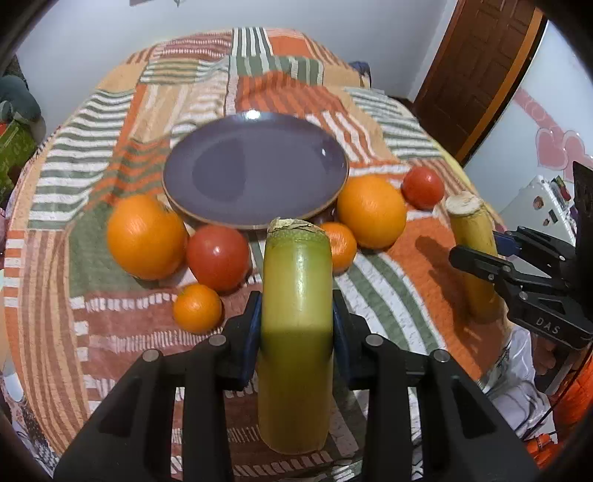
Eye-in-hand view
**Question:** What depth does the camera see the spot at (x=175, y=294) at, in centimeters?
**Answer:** approximately 15.0 cm

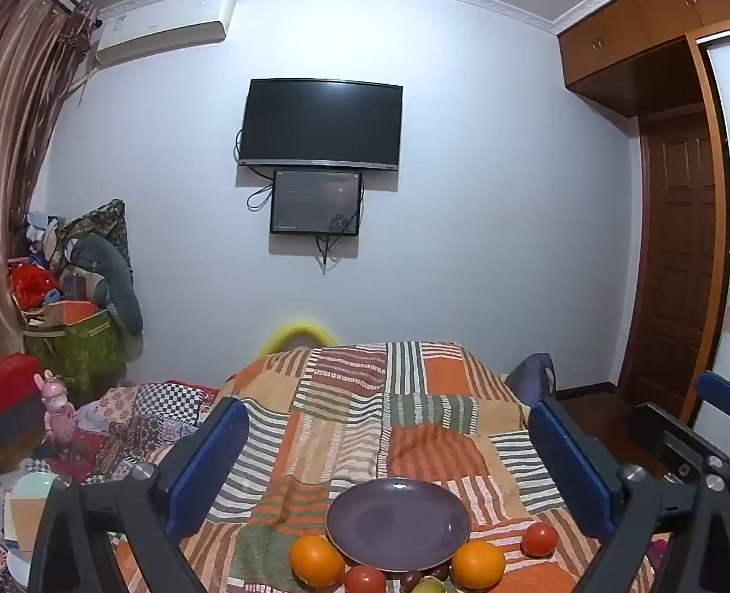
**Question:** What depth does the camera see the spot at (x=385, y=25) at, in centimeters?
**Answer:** approximately 134.7 cm

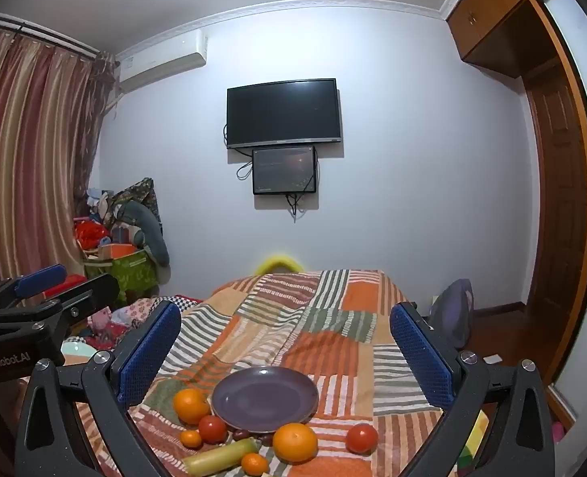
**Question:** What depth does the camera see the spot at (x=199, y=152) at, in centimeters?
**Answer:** approximately 157.4 cm

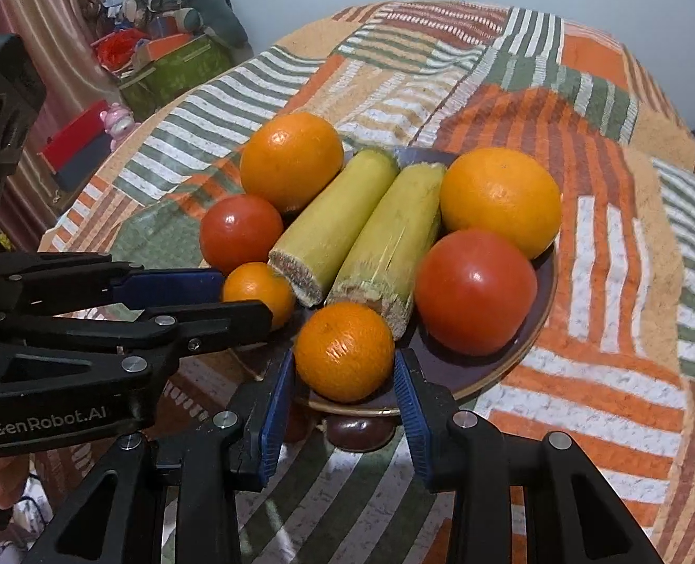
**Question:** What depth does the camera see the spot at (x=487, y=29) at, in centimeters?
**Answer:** approximately 35.7 cm

